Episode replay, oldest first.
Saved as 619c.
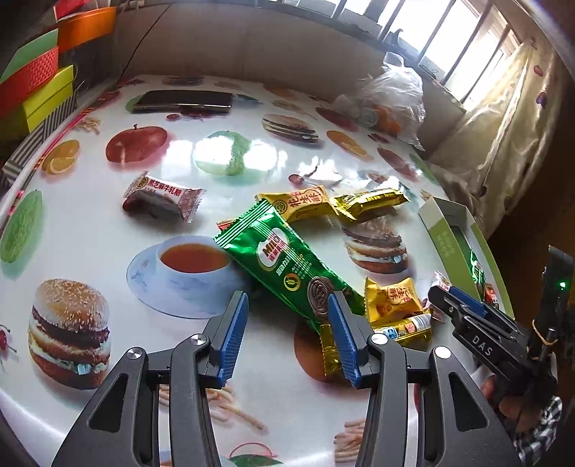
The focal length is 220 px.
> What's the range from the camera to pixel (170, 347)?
The camera sees pixel (170, 347) at a depth of 0.118 m.
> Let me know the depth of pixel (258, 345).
Pixel (258, 345) appears at a camera distance of 0.138 m.
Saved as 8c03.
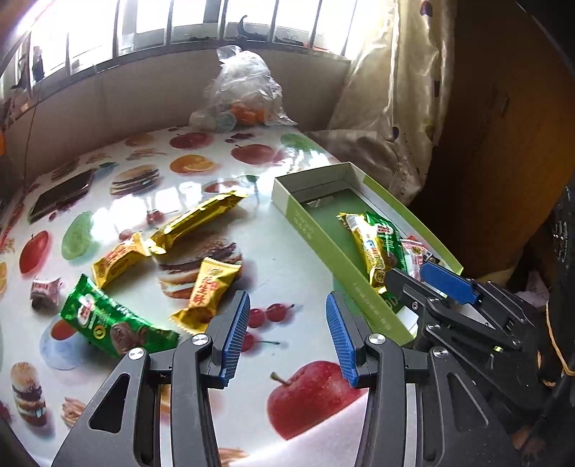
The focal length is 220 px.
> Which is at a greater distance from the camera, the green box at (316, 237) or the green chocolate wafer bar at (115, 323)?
Of the pair the green box at (316, 237) and the green chocolate wafer bar at (115, 323), the one farther out is the green box.
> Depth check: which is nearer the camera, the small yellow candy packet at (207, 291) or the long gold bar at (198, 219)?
Of the small yellow candy packet at (207, 291) and the long gold bar at (198, 219), the lower depth value goes to the small yellow candy packet.
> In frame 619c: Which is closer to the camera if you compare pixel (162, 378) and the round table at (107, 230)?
Of pixel (162, 378) and the round table at (107, 230), the lower depth value goes to pixel (162, 378).
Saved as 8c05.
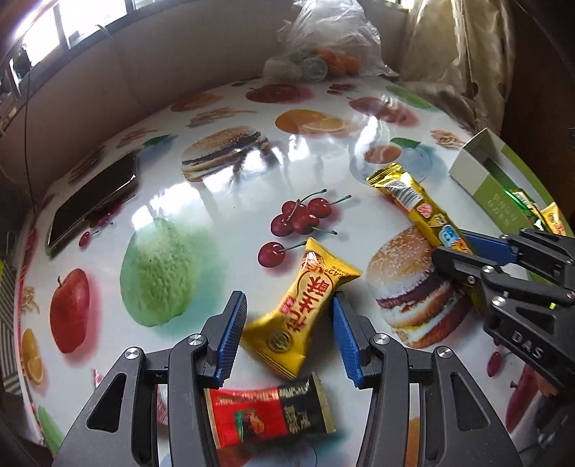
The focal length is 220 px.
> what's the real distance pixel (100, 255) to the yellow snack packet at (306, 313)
The estimated distance from the yellow snack packet at (306, 313) to pixel (100, 255) is 0.186 m.
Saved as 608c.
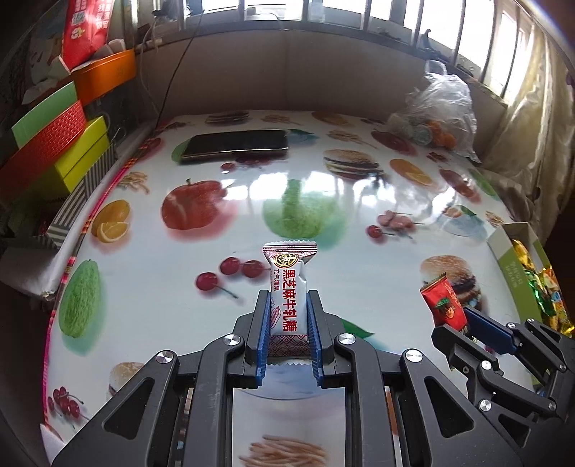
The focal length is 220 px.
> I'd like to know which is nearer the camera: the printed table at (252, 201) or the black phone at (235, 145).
Measured from the camera, the closer of the printed table at (252, 201) and the black phone at (235, 145) is the printed table.
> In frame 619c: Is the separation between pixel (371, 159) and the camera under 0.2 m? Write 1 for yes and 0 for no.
0
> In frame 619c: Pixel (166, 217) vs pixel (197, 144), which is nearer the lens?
Of pixel (166, 217) and pixel (197, 144), the camera is closer to pixel (166, 217).
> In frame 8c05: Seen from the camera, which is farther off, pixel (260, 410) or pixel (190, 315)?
Of the two, pixel (260, 410) and pixel (190, 315), the farther is pixel (190, 315).
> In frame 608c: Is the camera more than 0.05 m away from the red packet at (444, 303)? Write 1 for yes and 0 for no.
1
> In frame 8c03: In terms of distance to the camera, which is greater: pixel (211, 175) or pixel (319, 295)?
Depth comparison of pixel (211, 175) and pixel (319, 295): the farther is pixel (211, 175).
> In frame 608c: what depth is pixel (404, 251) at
Pixel (404, 251) appears at a camera distance of 0.209 m.
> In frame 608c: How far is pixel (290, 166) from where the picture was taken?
The estimated depth of pixel (290, 166) from the camera is 0.285 m.
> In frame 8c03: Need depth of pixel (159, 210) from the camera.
From the lens, pixel (159, 210) is about 0.257 m away.
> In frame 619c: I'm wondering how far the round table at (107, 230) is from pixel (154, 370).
Taking depth into account, pixel (154, 370) and the round table at (107, 230) are 0.141 m apart.
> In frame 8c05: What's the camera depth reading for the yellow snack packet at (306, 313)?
The camera sees the yellow snack packet at (306, 313) at a depth of 0.107 m.
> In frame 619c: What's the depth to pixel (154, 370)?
In camera coordinates, pixel (154, 370) has a depth of 0.060 m.
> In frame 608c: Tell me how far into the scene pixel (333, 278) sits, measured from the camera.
Pixel (333, 278) has a depth from the camera of 0.188 m.
